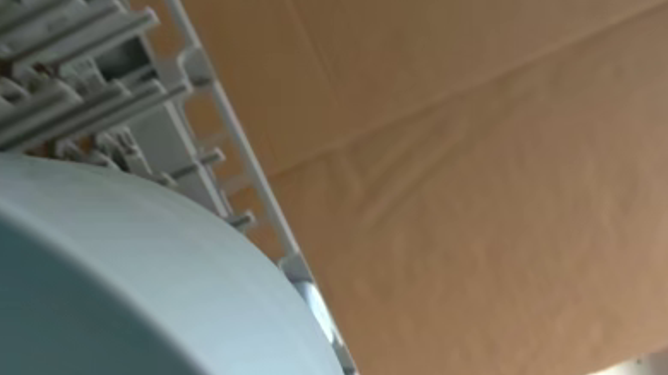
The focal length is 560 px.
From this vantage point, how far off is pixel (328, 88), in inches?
The depth is 25.7 inches.
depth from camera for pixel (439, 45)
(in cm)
It's roughly 63.3 centimetres from the lens.
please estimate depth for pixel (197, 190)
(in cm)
46.6 centimetres from the camera.
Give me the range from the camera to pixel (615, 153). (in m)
Depth: 0.643 metres.
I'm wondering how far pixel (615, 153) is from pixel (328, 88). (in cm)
Around 34.5 centimetres, point to point.
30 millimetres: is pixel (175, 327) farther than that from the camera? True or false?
True.
